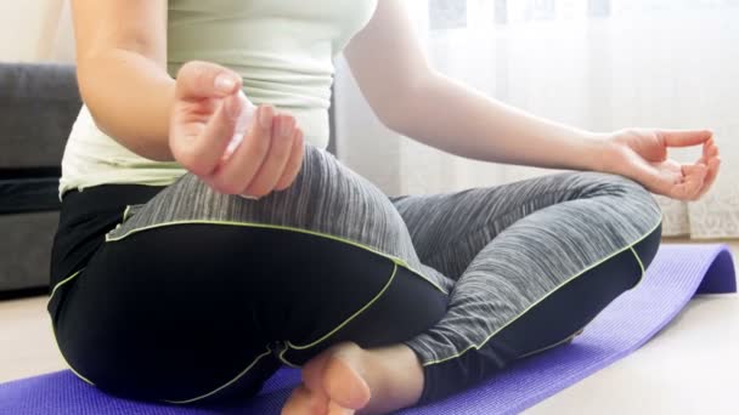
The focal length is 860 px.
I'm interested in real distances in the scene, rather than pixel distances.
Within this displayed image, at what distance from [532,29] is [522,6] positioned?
2.4 inches

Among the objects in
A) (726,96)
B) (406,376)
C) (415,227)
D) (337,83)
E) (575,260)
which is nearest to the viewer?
(406,376)

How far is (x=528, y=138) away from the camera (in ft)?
3.38

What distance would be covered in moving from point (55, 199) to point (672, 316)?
1.18m

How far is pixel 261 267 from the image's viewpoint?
1.98 feet

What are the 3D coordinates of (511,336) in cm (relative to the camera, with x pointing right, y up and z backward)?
(13, -12, -77)

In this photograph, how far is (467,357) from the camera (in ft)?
2.41

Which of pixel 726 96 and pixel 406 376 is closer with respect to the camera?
pixel 406 376

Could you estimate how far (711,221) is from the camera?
1.92 metres

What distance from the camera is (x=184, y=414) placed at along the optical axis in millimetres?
730

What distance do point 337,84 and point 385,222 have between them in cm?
184

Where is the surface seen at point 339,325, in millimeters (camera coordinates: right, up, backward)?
(-22, -88, -644)

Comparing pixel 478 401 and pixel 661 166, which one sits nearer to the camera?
pixel 478 401

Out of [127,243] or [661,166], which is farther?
[661,166]

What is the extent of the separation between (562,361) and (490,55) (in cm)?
141

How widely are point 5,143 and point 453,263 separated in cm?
109

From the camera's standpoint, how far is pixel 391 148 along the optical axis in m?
2.37

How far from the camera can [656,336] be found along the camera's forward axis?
3.34ft

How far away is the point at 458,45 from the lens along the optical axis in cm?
221

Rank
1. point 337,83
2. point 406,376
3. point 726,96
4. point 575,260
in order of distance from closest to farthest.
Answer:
1. point 406,376
2. point 575,260
3. point 726,96
4. point 337,83

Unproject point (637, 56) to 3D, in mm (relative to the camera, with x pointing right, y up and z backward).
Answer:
(612, 345, -1972)

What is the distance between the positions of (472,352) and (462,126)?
0.39 meters

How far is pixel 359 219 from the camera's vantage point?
0.62m
